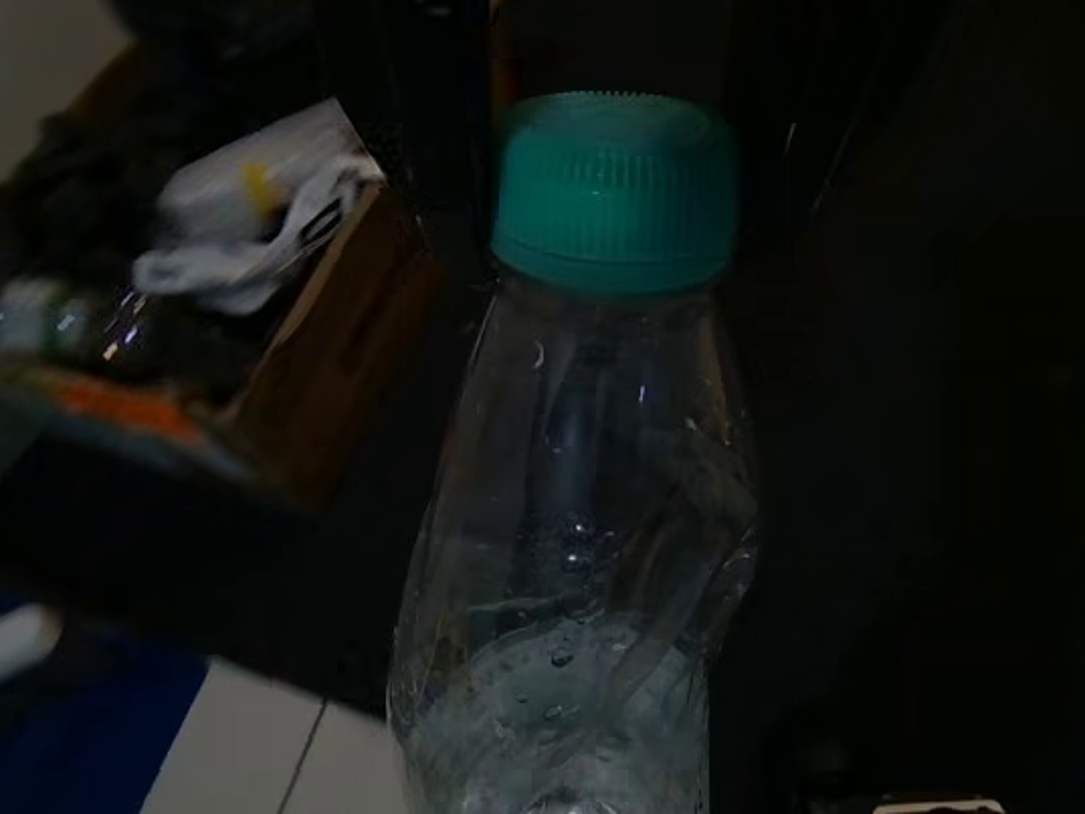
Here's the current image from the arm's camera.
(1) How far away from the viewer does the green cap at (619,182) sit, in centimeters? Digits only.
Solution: 7.8
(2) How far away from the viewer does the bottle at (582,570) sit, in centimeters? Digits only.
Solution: 11.0
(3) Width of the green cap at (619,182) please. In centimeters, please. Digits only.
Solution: 2.5
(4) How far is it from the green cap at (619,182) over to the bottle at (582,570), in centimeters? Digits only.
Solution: 5.6
